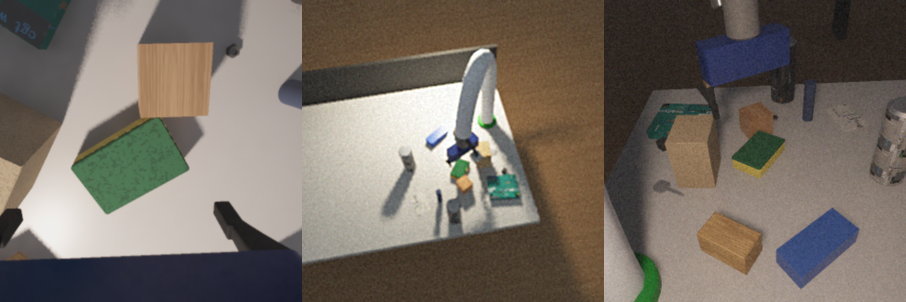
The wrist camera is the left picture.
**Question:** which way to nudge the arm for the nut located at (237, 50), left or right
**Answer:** right

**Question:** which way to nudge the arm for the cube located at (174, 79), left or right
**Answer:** right

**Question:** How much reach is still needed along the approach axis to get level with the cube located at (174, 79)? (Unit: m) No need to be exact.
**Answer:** about 0.05 m

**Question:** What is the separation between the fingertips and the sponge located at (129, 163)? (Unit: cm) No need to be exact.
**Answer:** about 8 cm

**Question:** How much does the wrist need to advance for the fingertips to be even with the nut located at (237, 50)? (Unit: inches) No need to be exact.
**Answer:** about 4 in

